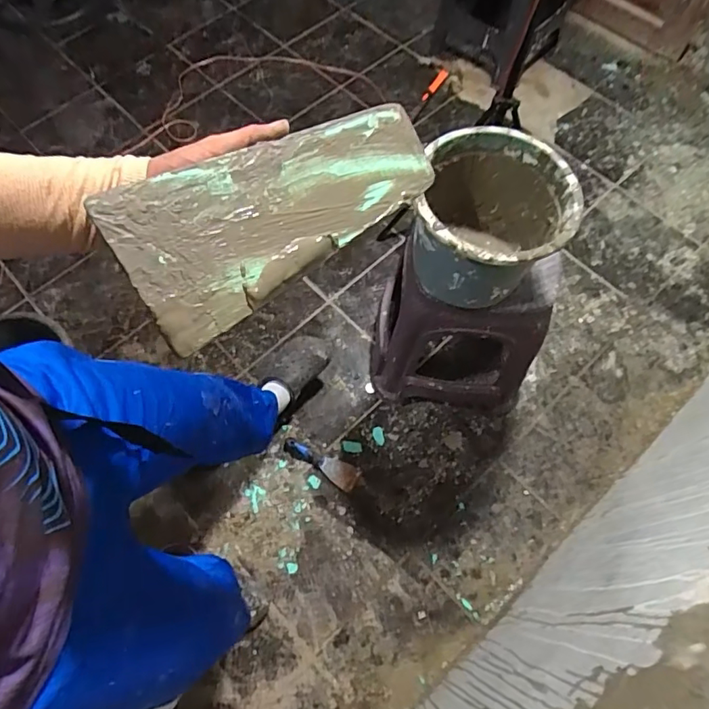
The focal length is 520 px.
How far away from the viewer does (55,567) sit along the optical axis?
0.386 m

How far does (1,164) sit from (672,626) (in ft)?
2.378

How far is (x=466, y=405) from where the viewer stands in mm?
1321

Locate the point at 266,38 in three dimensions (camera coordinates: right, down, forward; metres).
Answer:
(-0.312, -1.122, 1.833)

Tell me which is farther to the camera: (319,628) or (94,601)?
(319,628)

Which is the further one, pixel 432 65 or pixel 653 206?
pixel 432 65

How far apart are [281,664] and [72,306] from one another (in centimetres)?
105.4

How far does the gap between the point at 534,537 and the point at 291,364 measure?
26.88 inches

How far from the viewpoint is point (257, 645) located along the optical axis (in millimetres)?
1107

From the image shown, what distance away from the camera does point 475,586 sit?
1169 millimetres

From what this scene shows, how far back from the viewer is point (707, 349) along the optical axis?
1.397 m

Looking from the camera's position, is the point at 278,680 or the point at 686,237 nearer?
the point at 278,680

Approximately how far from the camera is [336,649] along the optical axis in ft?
3.647

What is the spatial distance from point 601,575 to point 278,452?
0.725m

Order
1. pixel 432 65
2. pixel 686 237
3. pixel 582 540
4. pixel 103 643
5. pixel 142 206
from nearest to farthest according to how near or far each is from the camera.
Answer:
1. pixel 142 206
2. pixel 103 643
3. pixel 582 540
4. pixel 686 237
5. pixel 432 65

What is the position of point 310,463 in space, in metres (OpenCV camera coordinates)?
(-0.108, 0.263, 1.264)

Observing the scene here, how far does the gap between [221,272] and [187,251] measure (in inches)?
1.04

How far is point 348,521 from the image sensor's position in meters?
1.207

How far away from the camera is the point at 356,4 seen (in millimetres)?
1795

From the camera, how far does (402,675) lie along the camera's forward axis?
1.108 meters

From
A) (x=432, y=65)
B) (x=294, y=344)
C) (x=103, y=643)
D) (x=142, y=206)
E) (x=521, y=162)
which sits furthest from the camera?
(x=432, y=65)

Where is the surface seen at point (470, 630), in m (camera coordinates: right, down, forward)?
(0.249, 0.593, 1.134)

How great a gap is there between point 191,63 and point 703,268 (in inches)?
68.13
